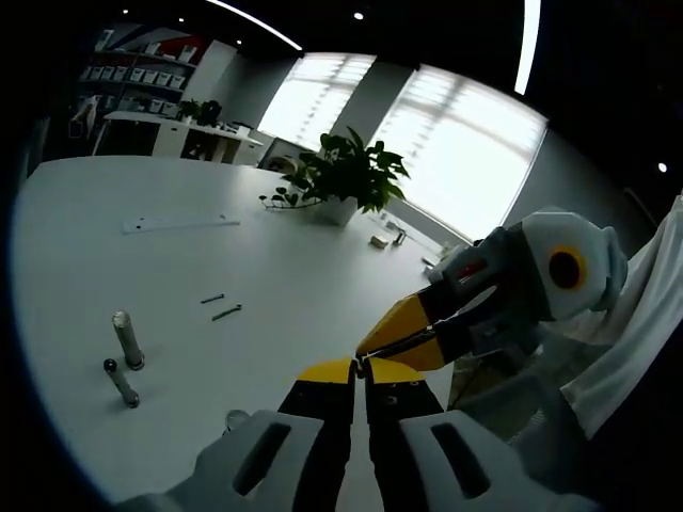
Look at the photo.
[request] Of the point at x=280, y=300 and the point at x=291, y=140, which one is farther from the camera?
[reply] The point at x=291, y=140
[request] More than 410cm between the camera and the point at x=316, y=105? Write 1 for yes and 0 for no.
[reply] 0
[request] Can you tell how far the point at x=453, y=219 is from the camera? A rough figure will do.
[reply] 225cm
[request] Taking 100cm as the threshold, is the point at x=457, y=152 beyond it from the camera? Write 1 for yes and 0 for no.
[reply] 1
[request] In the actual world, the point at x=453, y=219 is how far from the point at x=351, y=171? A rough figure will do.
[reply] 184cm
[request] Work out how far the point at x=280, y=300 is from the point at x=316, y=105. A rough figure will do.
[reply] 357cm
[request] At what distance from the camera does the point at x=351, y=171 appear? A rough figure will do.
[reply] 75cm
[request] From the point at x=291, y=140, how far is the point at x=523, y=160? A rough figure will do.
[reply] 325cm
